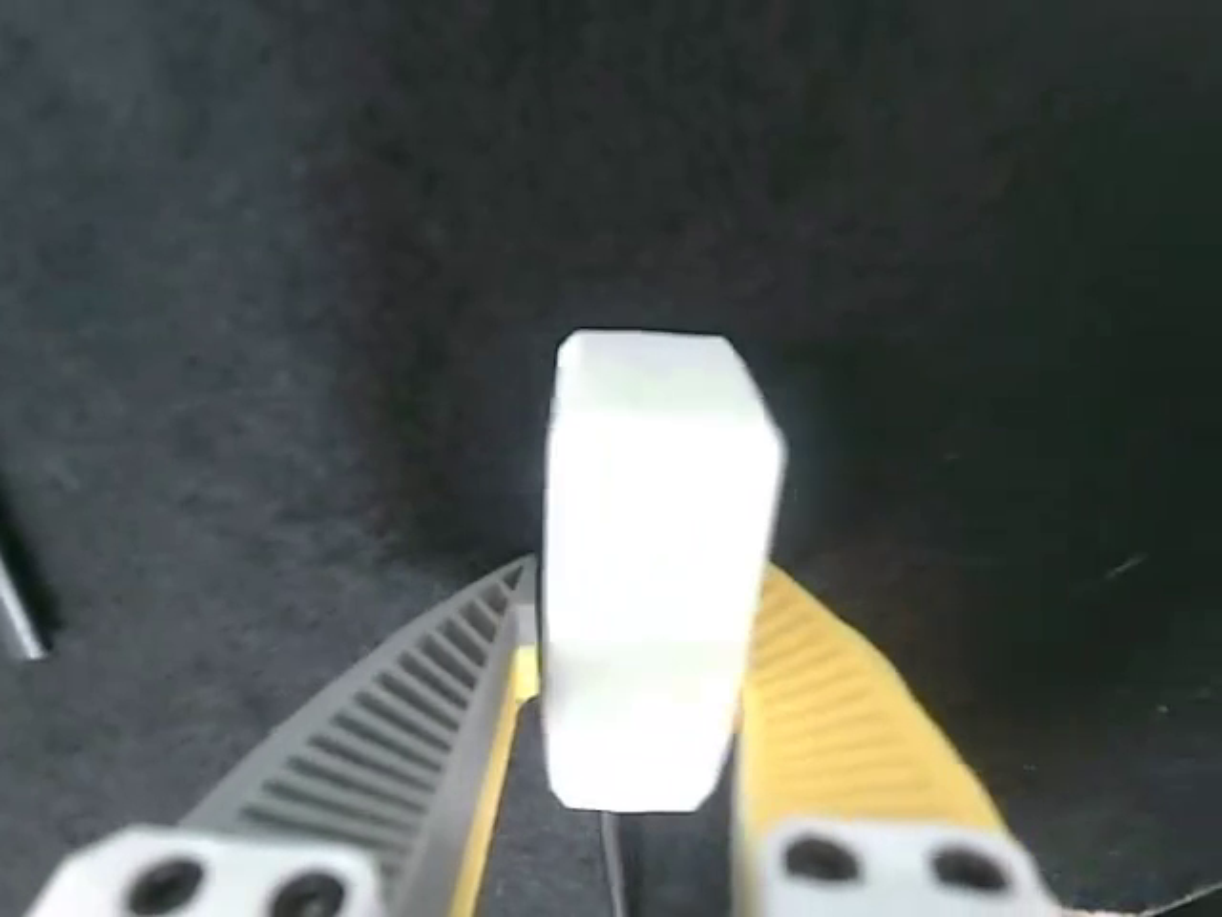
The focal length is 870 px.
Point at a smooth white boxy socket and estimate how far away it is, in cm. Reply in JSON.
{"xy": [663, 438], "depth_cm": 7.8}
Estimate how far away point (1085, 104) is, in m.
0.086
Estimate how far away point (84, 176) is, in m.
0.087
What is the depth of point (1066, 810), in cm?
13.8
